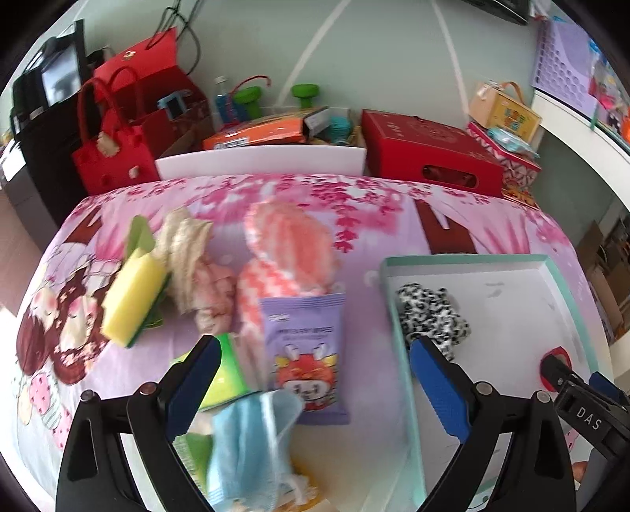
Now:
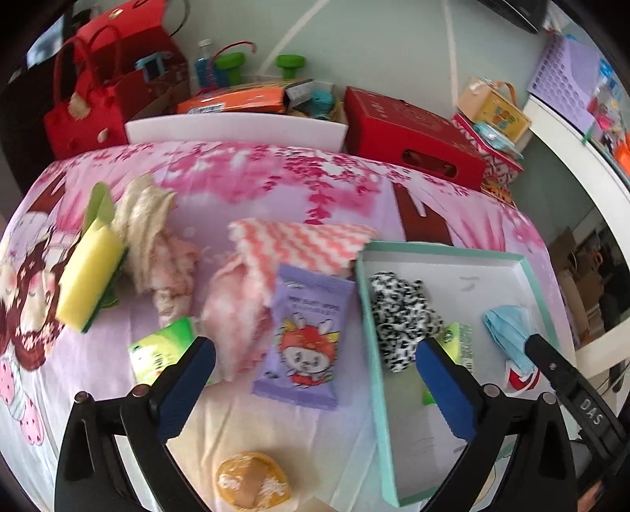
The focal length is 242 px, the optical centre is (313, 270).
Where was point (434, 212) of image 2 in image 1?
[457, 223]
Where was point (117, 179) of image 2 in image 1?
[153, 212]
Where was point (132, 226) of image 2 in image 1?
[174, 253]
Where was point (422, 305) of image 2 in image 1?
[448, 311]
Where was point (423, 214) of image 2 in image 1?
[446, 226]
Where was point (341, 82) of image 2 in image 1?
[356, 106]
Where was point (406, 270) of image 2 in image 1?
[432, 281]
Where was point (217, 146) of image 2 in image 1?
[245, 179]
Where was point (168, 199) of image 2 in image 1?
[206, 228]
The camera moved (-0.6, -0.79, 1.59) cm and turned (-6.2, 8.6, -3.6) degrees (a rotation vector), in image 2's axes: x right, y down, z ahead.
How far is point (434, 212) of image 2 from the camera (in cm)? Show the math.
Match in image 1: (457, 223)
Lens distortion: too large to triangulate
Depth by eye: about 31.9 cm
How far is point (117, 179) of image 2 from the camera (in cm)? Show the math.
Match in image 1: (153, 212)
Lens distortion: too large to triangulate
Depth by eye: about 24.8 cm
